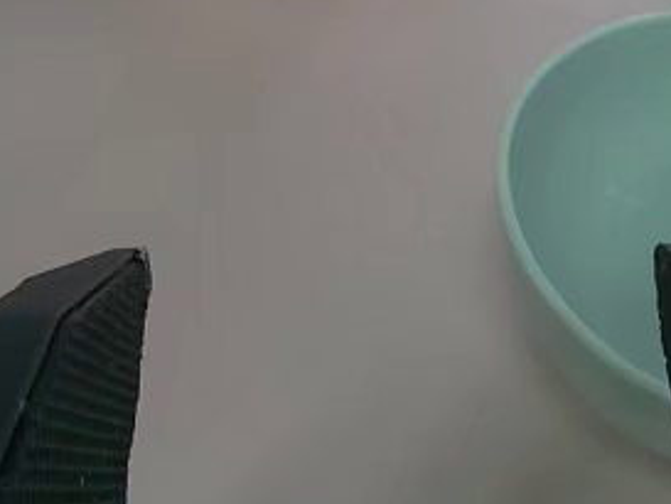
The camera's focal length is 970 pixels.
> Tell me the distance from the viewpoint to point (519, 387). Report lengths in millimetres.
About 254 mm
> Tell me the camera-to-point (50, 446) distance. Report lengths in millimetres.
About 71 mm
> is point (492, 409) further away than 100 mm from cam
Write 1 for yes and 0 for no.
1
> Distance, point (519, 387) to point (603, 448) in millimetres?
About 26 mm
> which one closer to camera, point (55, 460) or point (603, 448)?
Point (55, 460)
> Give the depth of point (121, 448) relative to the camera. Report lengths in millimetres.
About 93 mm
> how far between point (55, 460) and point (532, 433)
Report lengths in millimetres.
About 186 mm
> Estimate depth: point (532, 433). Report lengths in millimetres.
About 242 mm
